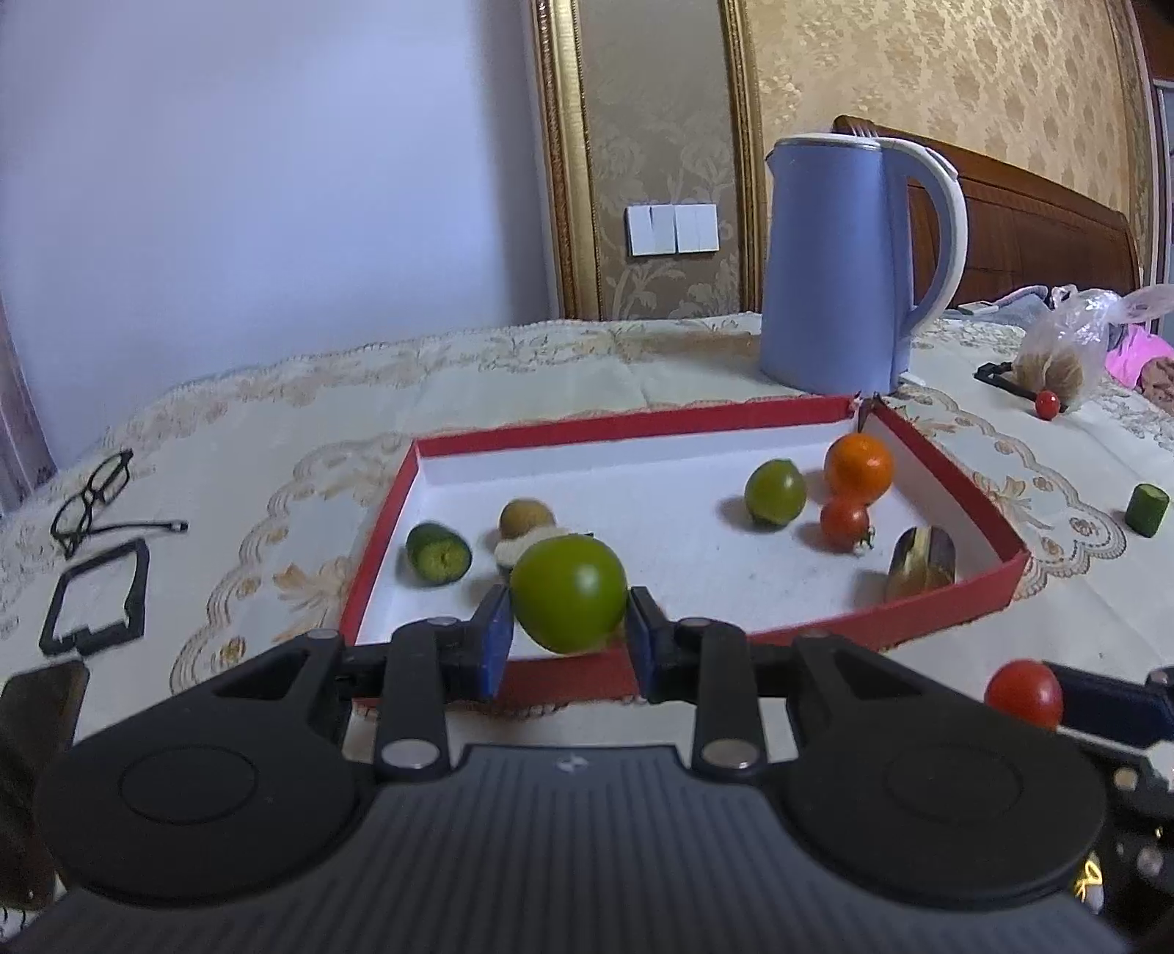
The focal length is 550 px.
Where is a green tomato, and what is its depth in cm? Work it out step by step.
Pixel: (569, 584)
Endpoints: (558, 537), (581, 652)
Apparent size = √((581 − 558)² + (652 − 537)²) = 117 px
Real size ≈ 3.1 cm
Depth = focal length × real size ÷ apparent size = 550 × 3.1 ÷ 117 = 14.6 cm
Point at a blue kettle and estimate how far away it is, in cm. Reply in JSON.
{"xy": [841, 316], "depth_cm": 41.0}
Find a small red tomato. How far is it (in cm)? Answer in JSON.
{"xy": [1041, 405], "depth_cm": 37.0}
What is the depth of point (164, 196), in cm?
71.5
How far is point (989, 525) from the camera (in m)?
0.224
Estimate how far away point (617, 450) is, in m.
0.351
